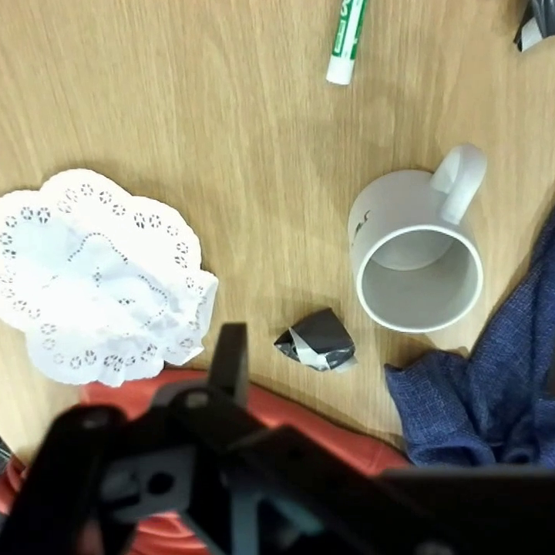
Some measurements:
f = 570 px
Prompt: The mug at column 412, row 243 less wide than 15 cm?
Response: yep

